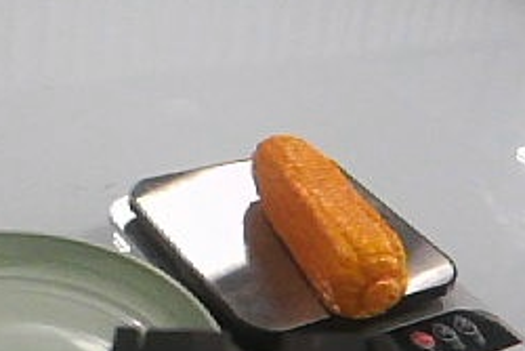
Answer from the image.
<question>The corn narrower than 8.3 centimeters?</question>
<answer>yep</answer>
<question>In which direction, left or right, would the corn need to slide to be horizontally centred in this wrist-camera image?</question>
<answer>left</answer>
